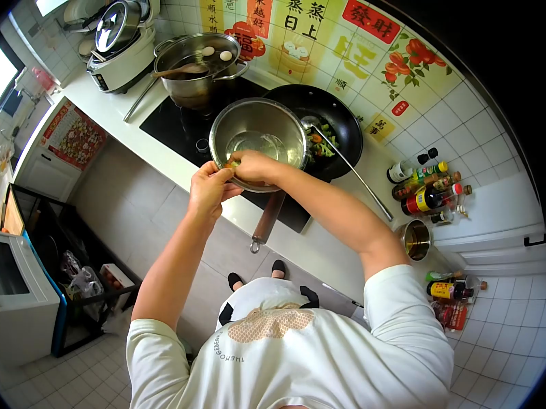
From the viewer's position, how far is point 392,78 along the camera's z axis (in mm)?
449

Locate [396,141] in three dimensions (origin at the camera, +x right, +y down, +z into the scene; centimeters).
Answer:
(60.8, -31.5, 87.3)

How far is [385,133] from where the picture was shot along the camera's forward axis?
0.650 m

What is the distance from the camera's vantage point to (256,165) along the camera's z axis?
357mm

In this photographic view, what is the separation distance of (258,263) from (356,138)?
96.4 cm

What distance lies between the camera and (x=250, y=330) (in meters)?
0.274

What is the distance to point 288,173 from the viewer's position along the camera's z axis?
1.109 feet

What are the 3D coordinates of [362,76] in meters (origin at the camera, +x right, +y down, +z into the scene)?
(0.274, -0.390, 0.509)

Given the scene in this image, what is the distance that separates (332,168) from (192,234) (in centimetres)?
46.8

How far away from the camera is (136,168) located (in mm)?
1214

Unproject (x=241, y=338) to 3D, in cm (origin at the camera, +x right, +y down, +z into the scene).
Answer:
(-4.4, 19.2, 25.5)

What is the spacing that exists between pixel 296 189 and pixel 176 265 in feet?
0.736

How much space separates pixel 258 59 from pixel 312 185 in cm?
64.1

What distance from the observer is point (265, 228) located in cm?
42.6

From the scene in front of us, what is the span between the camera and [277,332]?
0.876 ft

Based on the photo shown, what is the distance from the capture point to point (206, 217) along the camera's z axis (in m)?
0.316

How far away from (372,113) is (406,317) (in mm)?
647
